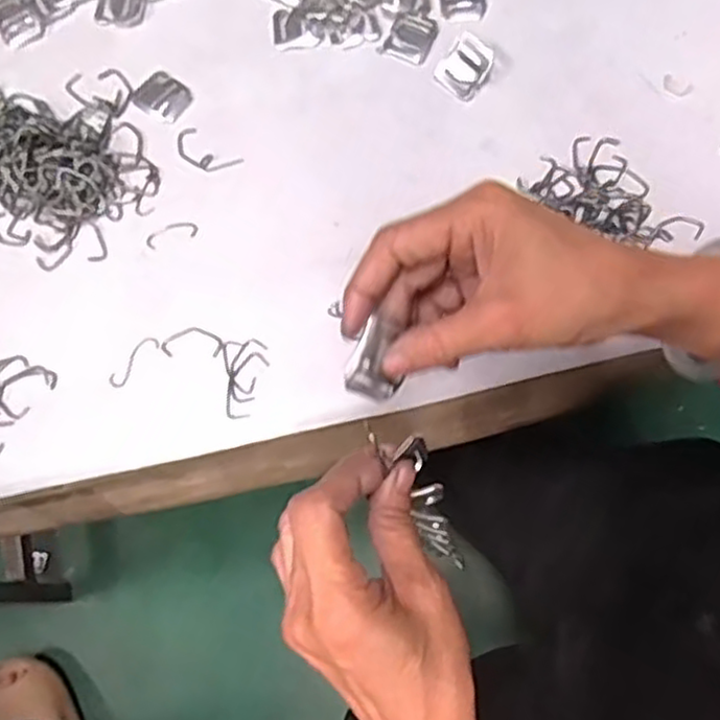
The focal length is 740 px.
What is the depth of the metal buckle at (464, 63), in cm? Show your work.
Endpoints: (485, 43), (447, 90)
Physical span ≈ 4.0 cm
Span in the image = √((485 - 447)² + (90 - 43)²) = 60 px
Depth = focal length × physical span / span in the image = 740 × 4.0 / 60 = 49.3 cm
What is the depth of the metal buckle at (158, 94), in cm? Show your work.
Endpoints: (142, 82), (184, 112)
Physical span ≈ 3.5 cm
Span in the image = √((184 - 142)² + (112 - 82)²) = 52 px
Depth = focal length × physical span / span in the image = 740 × 3.5 / 52 = 49.8 cm
